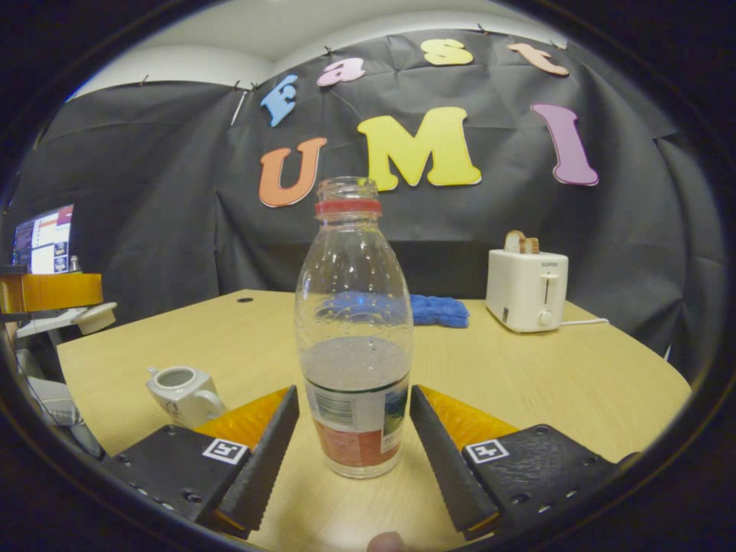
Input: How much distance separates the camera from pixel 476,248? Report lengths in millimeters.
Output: 604 mm.
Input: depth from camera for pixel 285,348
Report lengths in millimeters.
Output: 385 mm.
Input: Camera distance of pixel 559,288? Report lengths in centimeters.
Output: 35.0 cm.
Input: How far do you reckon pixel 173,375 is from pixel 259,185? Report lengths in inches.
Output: 37.1 in.
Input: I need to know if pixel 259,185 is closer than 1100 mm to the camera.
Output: Yes.
